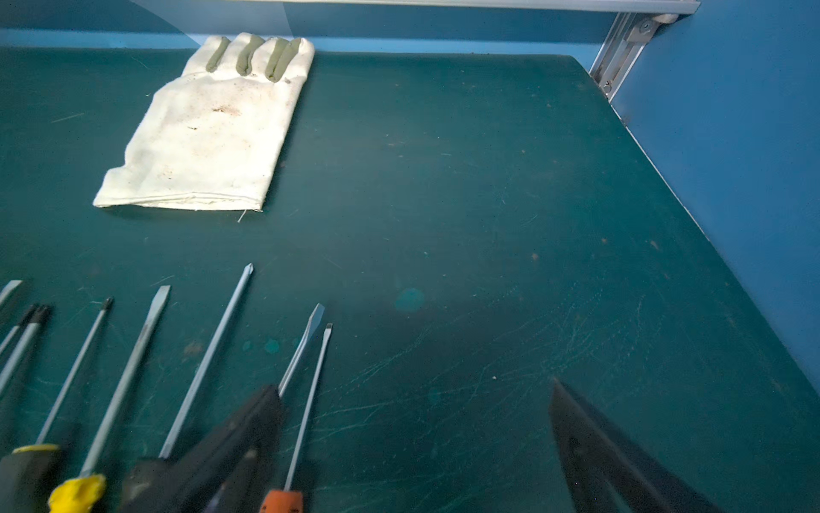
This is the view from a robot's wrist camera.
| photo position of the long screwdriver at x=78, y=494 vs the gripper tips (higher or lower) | Lower. |
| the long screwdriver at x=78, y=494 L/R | Left. |
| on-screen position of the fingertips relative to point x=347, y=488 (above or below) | Above. |
